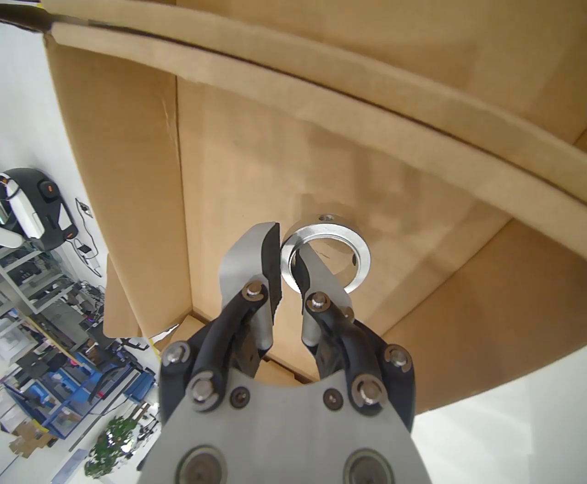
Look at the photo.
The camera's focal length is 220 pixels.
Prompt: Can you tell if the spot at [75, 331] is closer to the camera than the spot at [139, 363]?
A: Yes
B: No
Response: A

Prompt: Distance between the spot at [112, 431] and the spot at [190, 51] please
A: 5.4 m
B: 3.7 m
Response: A

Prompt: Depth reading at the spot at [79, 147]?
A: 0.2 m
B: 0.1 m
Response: B

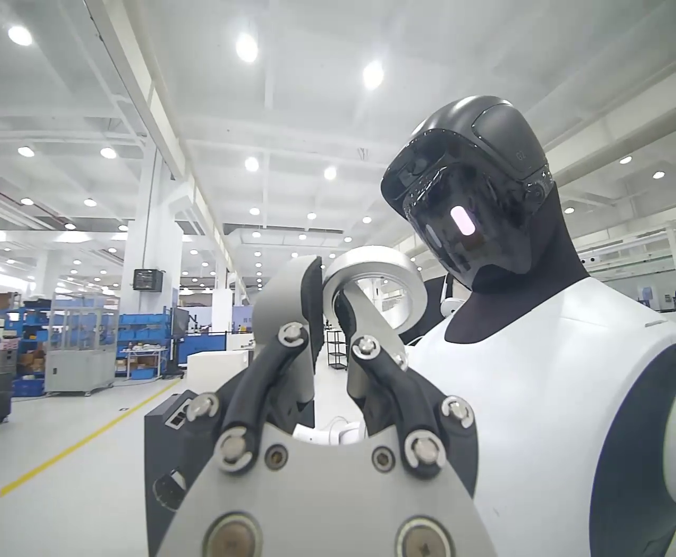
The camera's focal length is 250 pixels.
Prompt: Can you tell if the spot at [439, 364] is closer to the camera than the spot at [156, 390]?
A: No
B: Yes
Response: B

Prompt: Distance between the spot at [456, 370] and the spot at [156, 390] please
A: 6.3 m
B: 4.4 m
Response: A

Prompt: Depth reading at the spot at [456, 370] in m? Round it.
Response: 0.3 m.

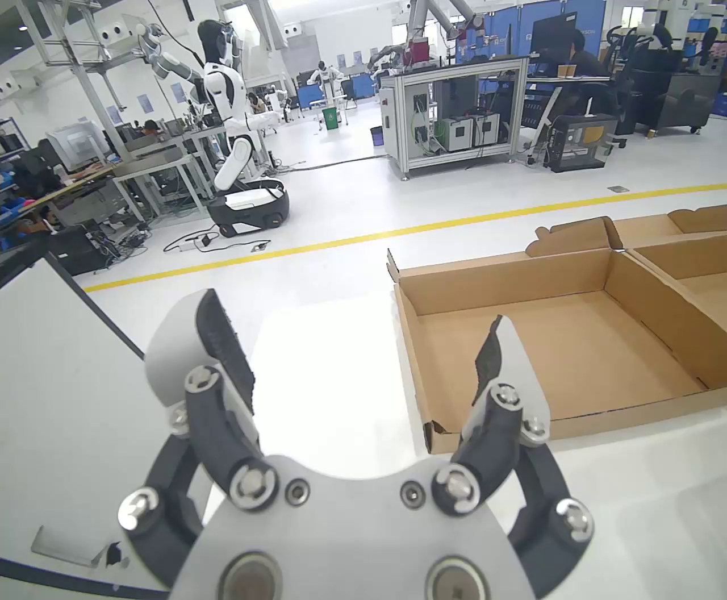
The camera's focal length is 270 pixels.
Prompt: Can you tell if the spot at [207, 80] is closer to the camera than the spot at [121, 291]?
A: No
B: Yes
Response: B

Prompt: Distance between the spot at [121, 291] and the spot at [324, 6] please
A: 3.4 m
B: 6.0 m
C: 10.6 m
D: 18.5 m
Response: B

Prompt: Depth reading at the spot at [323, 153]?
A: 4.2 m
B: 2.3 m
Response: A

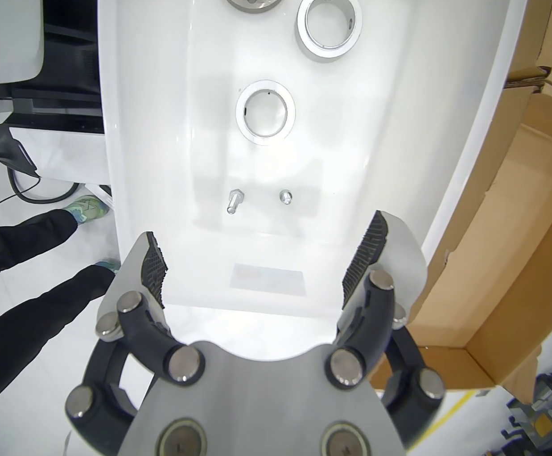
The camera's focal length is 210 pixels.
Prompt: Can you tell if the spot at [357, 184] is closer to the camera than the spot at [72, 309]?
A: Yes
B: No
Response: A

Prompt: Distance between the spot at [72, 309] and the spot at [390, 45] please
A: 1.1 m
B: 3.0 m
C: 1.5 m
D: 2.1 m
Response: A

